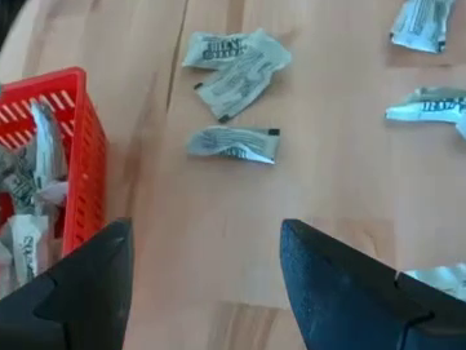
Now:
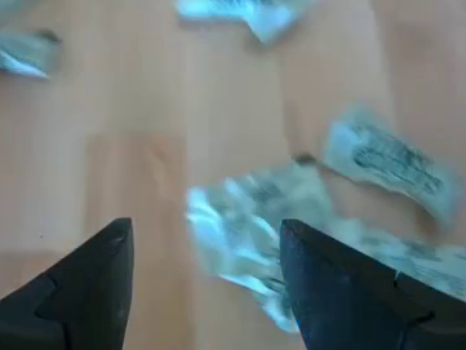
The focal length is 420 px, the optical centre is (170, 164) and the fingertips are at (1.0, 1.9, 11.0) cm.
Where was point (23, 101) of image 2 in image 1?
[253, 183]
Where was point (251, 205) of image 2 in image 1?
[464, 292]
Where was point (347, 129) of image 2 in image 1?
out of view
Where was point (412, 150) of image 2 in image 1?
out of view
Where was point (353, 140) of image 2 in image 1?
out of view
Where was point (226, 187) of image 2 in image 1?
[439, 273]
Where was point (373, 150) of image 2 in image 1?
out of view
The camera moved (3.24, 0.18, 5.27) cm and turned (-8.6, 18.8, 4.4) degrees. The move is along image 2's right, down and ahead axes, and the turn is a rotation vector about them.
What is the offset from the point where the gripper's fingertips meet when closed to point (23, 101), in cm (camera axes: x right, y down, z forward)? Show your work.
In image 1: (253, 183)
Lens distortion: small
With the camera's turn undone = (253, 183) rotated by (8.6, -18.8, -4.4) degrees = (112, 118)
Disparity in x = 112 - 23 = 89 px
Pixels from centre = 112 - 170 = -58 px
Depth = (focal length · move right - pixels from centre · move ahead) / disparity = (420 · 3.24 - (-58) · 5.27) / 89 = (1360.8 - (-305.66)) / 89 = 1666.46 / 89 = 18.7 cm
Right of the camera = (x - centre x) · depth / focal length = (23 - 170) · 18.7 / 420 = -6.5 cm
Down from the camera = (y - centre y) · depth / focal length = (101 - 164) · 18.7 / 420 = -2.8 cm
From the fingertips = (right, down, depth) - fingertips = (-6.5, -2.8, 18.7) - (1.0, 1.9, 11.0) = (-7.5, -4.7, 7.7) cm
Would the fingertips close on that exact spot? no
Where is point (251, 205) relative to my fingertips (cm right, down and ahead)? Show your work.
In image 1: (464, 292)
Lens distortion: too large to triangulate
Estimated depth ≈ 16.2 cm
Right of the camera = (x - centre x) · depth / focal length = (251 - 170) · 16.2 / 420 = 3.1 cm
Down from the camera = (y - centre y) · depth / focal length = (205 - 164) · 16.2 / 420 = 1.6 cm
From the fingertips = (right, down, depth) - fingertips = (3.1, 1.6, 16.2) - (1.0, 1.9, 11.0) = (2.1, -0.3, 5.2) cm
Would the fingertips close on that exact spot? no
